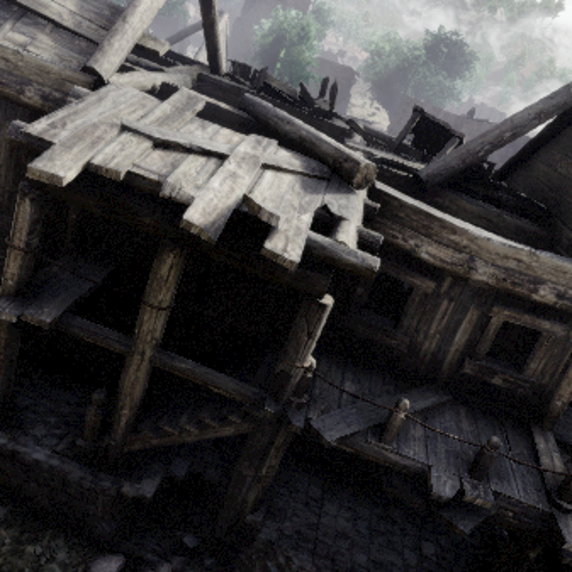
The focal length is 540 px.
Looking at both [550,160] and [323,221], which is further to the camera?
[550,160]

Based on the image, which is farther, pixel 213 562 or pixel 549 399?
pixel 549 399

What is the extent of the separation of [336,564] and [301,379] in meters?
3.47

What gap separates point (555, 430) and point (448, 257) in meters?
4.35

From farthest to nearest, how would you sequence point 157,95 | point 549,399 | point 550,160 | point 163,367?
point 550,160 > point 157,95 > point 549,399 > point 163,367

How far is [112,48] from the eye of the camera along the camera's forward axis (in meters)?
9.82

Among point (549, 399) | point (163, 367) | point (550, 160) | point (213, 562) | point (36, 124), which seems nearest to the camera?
point (36, 124)

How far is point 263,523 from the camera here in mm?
9246

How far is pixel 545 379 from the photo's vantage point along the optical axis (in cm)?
1022

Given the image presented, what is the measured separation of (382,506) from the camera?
35.4 ft

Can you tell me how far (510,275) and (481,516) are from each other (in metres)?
4.05

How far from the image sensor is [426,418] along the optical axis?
31.4ft

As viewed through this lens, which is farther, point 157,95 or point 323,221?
point 157,95

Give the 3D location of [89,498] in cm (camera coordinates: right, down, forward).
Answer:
(-342, 370, 880)

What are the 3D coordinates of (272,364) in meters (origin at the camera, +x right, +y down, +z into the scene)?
(-0.26, 1.49, 9.93)

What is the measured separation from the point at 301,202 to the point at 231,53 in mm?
48322

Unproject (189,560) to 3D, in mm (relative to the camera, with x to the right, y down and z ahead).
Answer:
(-1741, 4990, 9123)

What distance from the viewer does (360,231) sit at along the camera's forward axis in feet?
27.0

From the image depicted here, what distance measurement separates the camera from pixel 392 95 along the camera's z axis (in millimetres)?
61581

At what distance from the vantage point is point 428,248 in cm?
967

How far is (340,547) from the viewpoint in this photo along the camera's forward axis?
9.33 metres

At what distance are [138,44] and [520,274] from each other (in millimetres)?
7993

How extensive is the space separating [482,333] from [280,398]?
4.10m
